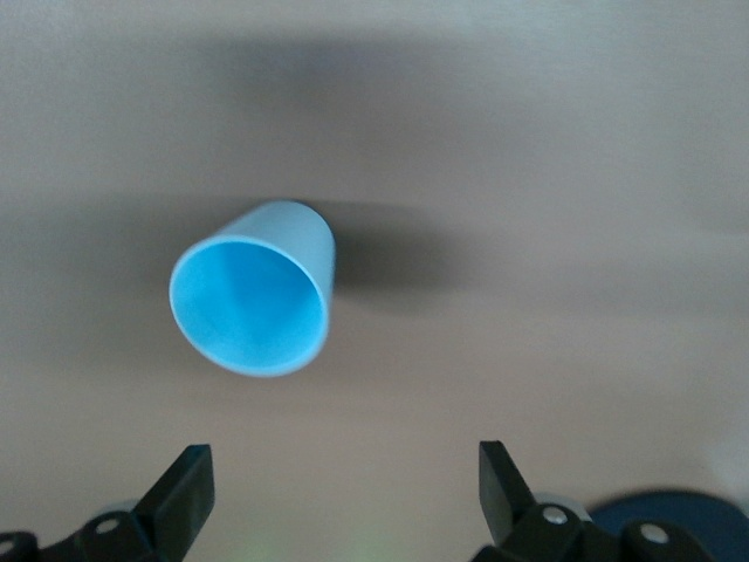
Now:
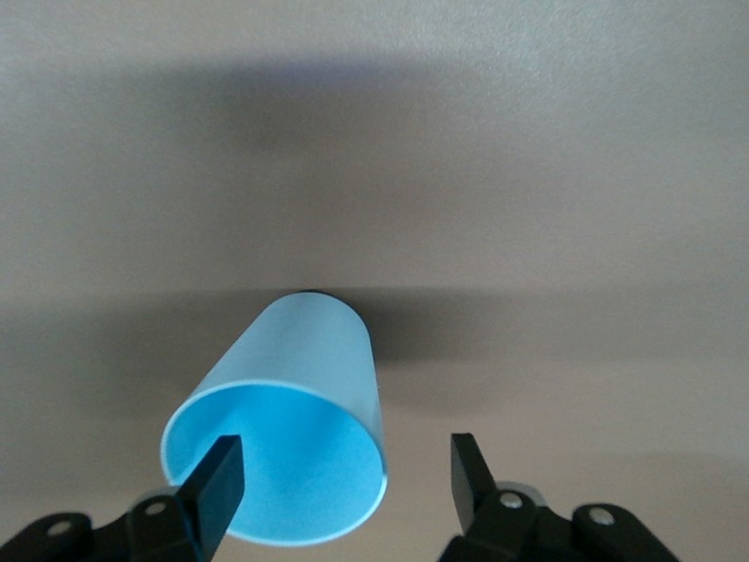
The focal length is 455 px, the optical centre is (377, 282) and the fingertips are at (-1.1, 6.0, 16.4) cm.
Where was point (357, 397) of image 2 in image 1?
[316, 266]
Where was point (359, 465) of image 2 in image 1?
[309, 316]
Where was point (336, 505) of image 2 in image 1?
[288, 342]
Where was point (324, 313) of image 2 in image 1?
[300, 214]
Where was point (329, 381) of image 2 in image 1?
[296, 249]
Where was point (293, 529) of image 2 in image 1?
[256, 358]
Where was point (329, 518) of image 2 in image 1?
[283, 351]
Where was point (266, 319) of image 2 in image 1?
[252, 212]
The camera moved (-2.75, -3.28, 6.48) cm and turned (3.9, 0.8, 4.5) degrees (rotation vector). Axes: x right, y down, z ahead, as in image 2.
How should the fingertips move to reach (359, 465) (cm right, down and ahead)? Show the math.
In image 1: (309, 316)
Lens distortion: small
Without the rotation = (309, 316) rotated by (-3.9, -0.8, -4.5) degrees = (306, 353)
Parallax in y = 353 - 465 = -112 px
Pixels from centre = 353 - 282 = 71 px
Depth = (focal length · move down - pixels from centre · move ahead) / parallax = (455 · (-3.28) - 71 · 6.48) / (-112) = (-1492.4 - 460.08) / (-112) = -1952.48 / (-112) = 17.4 cm
Right of the camera = (x - centre x) · depth / focal length = (359 - 377) · 17.4 / 455 = -0.7 cm
Down from the camera = (y - centre y) · depth / focal length = (465 - 282) · 17.4 / 455 = 7.0 cm
Offset = (right, down, depth) - fingertips = (-0.7, 7.0, 17.4) - (-1.1, 6.0, 16.4) = (0.4, 1.0, 1.0) cm
Between the fingers? maybe
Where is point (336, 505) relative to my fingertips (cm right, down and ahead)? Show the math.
In image 1: (288, 342)
Lens distortion: small
Without the rotation = (288, 342) rotated by (-3.9, -0.8, -4.5) degrees = (287, 381)
Parallax in y = 381 - 505 = -124 px
Pixels from centre = 381 - 282 = 99 px
Depth = (focal length · move down - pixels from centre · move ahead) / parallax = (455 · (-3.28) - 99 · 6.48) / (-124) = (-1492.4 - 641.52) / (-124) = -2133.92 / (-124) = 17.2 cm
Right of the camera = (x - centre x) · depth / focal length = (336 - 377) · 17.2 / 455 = -1.5 cm
Down from the camera = (y - centre y) · depth / focal length = (505 - 282) · 17.2 / 455 = 8.4 cm
Offset = (right, down, depth) - fingertips = (-1.5, 8.4, 17.2) - (-1.1, 6.0, 16.4) = (-0.4, 2.4, 0.8) cm
Between the fingers? no
